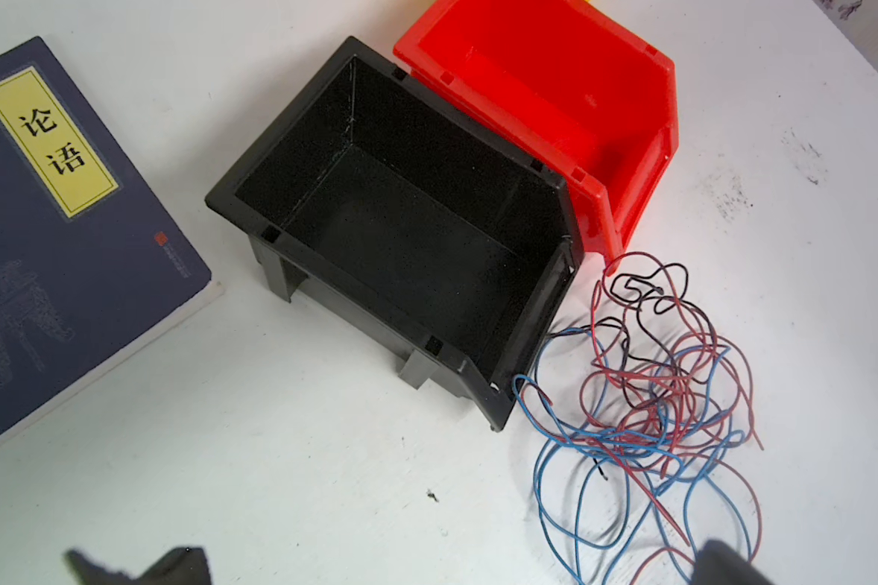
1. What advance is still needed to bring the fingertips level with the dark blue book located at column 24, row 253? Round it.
7 in
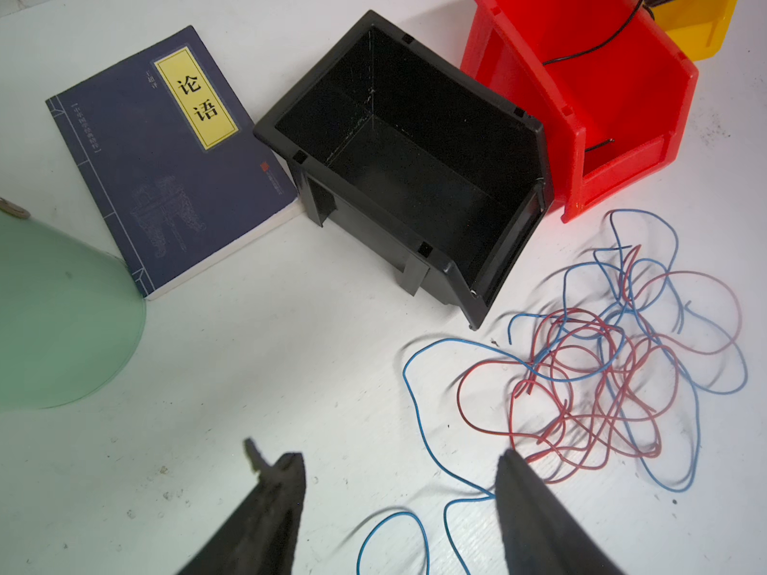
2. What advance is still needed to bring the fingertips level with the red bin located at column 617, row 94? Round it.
10 in
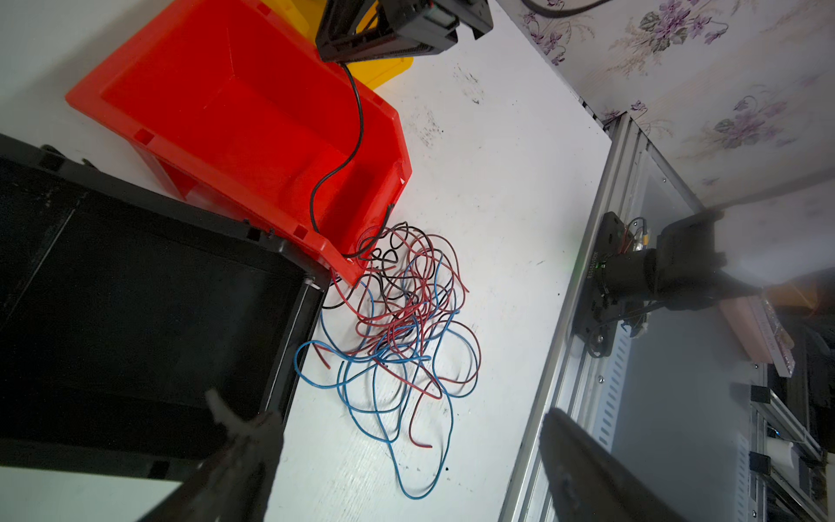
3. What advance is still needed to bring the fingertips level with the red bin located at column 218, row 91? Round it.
8 in
